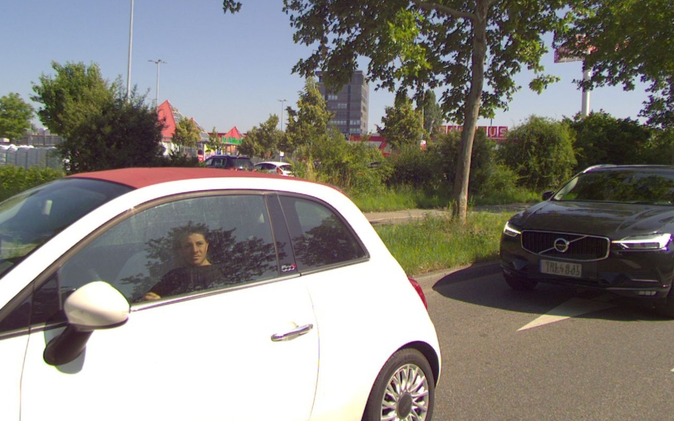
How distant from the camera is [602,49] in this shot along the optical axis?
20478 mm

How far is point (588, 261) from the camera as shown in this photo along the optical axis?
6.06m

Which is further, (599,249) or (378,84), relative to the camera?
(378,84)

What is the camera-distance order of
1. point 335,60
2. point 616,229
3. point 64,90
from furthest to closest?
point 64,90 → point 335,60 → point 616,229

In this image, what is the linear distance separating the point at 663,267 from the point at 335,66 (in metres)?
7.99

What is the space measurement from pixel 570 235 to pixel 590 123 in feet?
110

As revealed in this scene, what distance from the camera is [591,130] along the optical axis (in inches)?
1384

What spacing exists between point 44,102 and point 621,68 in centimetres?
3062

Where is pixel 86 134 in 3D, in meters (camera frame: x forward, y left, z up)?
(13.60, 6.76, 1.96)

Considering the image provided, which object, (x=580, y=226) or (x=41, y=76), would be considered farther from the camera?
(x=41, y=76)

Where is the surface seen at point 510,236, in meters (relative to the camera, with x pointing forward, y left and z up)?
(6.70, -2.04, -0.29)

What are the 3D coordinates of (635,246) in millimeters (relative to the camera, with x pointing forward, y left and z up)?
(5976, -3065, -340)

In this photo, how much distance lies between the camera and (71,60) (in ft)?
105

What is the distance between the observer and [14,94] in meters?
53.0

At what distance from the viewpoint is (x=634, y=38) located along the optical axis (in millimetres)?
19810

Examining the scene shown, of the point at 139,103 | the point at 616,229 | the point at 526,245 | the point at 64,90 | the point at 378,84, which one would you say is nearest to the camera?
the point at 616,229

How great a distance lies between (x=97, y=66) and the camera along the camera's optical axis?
1281 inches

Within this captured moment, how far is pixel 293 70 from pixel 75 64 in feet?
94.3

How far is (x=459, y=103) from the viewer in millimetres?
13748

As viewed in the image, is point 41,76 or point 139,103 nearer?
point 139,103

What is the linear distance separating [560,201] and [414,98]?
25.5ft

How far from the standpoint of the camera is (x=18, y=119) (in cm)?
5248

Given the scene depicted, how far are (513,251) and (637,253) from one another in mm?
1320
